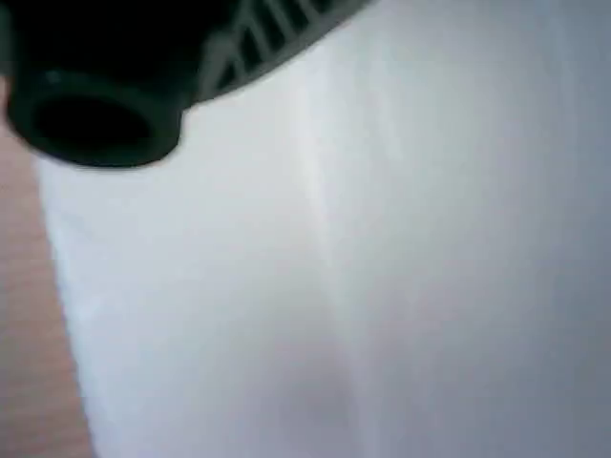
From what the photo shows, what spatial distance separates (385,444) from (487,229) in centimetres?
13.7

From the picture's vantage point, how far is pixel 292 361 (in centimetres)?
24.6

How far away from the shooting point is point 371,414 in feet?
0.816

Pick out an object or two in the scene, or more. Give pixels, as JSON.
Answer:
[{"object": "black sleeve", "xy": [91, 115]}]

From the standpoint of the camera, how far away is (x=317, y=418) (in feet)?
0.816

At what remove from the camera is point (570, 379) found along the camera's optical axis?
248 millimetres

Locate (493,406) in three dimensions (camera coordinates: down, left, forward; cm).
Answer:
(10.2, -10.2, 24.9)

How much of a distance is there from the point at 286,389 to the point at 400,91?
0.586 feet

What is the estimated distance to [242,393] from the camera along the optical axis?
24.7cm

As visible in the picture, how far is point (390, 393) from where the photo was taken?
248mm

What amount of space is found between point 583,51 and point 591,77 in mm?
15

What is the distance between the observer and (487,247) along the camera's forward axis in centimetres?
24.1

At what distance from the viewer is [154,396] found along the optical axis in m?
0.246

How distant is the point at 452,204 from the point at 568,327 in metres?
0.097

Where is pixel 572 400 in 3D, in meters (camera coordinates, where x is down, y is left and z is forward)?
(0.099, -0.148, 0.249)
